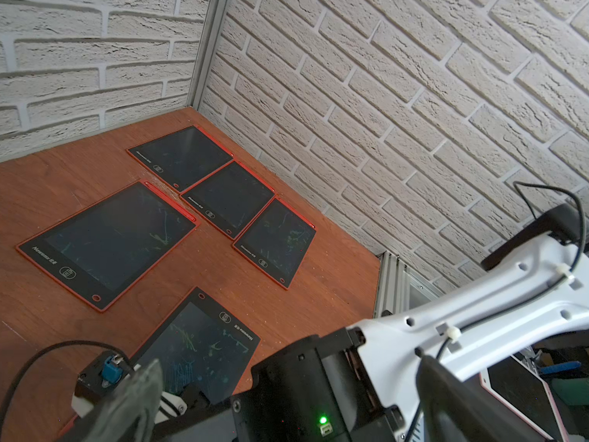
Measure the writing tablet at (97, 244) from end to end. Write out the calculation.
Actual size ≈ 21.4 cm
Endpoints: (57, 281), (158, 189)
Size in the image = √((158 - 57)² + (281 - 189)²) = 137 px
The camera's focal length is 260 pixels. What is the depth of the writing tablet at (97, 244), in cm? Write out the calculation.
Depth = focal length · actual size / size in the image = 260 · 21.4 / 137 = 40.6 cm
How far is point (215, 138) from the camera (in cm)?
70.8
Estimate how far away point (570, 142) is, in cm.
50.4
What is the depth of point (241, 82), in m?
0.69
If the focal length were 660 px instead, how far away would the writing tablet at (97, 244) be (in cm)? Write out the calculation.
Depth = focal length · actual size / size in the image = 660 · 21.4 / 137 = 103.1 cm
